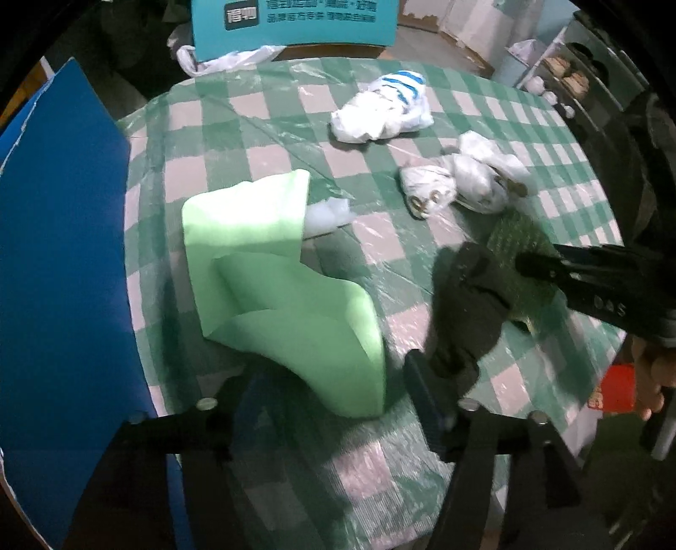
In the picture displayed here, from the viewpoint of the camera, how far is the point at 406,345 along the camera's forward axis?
0.502 feet

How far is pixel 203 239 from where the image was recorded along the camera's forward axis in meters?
0.126

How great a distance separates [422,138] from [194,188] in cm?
19.0

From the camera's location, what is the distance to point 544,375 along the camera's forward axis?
0.506 feet

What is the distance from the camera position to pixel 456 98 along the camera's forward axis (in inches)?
8.35

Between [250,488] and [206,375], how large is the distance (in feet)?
0.226

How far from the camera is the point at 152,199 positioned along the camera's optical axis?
0.431ft

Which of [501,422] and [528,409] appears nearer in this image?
[501,422]

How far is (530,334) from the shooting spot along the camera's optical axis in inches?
6.55

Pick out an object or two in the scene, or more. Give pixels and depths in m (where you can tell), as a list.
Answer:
- checked tablecloth [451,116]: 0.209 m
- light green cloth [275,296]

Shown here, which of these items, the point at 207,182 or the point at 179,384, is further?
the point at 207,182

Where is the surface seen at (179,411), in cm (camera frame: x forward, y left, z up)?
(11.1, 8.6, -6.9)

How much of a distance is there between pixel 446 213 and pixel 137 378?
0.781ft

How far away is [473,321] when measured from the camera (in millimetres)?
128

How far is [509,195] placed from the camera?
0.161 m

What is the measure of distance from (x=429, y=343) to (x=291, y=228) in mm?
110

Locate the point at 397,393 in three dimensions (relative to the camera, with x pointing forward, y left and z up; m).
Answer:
(0.141, -0.036, -0.064)

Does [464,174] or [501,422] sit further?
[464,174]
